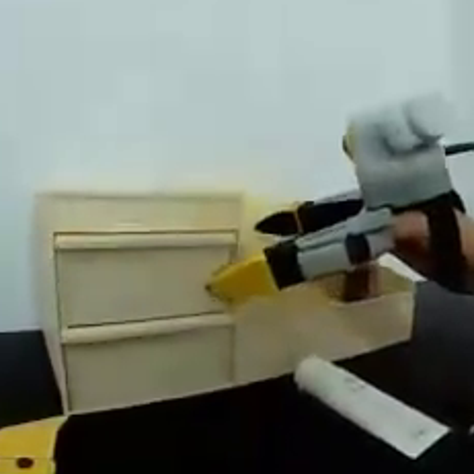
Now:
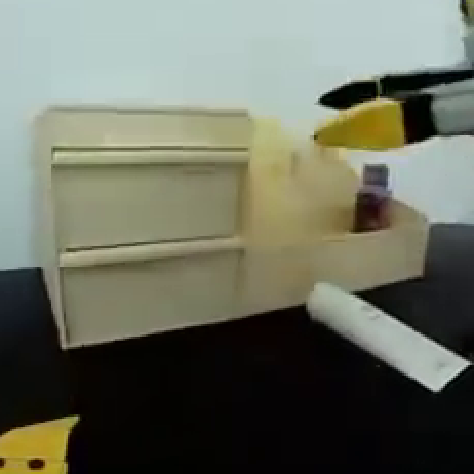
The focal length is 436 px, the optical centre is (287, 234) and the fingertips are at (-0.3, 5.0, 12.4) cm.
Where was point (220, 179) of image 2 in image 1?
[210, 260]
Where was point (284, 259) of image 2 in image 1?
[271, 333]
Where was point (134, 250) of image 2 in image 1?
[131, 327]
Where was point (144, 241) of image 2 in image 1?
[140, 318]
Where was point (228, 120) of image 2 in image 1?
[218, 205]
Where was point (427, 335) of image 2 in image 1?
[408, 403]
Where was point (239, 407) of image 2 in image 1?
out of view
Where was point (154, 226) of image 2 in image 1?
[150, 305]
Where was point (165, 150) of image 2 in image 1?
[158, 235]
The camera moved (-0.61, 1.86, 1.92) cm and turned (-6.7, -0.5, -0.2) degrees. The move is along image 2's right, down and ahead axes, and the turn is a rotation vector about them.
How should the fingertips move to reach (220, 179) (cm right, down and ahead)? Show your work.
Same point in image 1: (210, 260)
Lens distortion: small
Corrected for the turn = (210, 260) rotated by (6.7, 0.5, 0.2) degrees = (214, 209)
Disparity in y = 209 - 179 = 30 px
Pixels from centre = 209 - 234 = -25 px
Depth = (focal length · move down - pixels from centre · move ahead) / disparity = (436 · 1.86 - (-25) · 1.92) / 30 = (810.96 - (-48)) / 30 = 858.96 / 30 = 28.6 cm
Right of the camera = (x - centre x) · depth / focal length = (220 - 287) · 28.6 / 436 = -4.4 cm
Down from the camera = (y - centre y) · depth / focal length = (179 - 234) · 28.6 / 436 = -3.6 cm
Offset = (right, down, depth) - fingertips = (-4.4, -3.6, 28.6) - (-0.3, 5.0, 12.4) = (-4.1, -8.6, 16.2) cm
Between the fingers? no
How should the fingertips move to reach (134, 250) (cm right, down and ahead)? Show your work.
Same point in image 1: (131, 327)
Lens distortion: too large to triangulate
Depth ≈ 25.4 cm
Right of the camera ≈ -9.4 cm
Down from the camera ≈ 1.0 cm
Offset = (right, down, depth) - fingertips = (-9.4, 1.0, 25.4) - (-0.3, 5.0, 12.4) = (-9.1, -4.0, 13.0) cm
Between the fingers? no
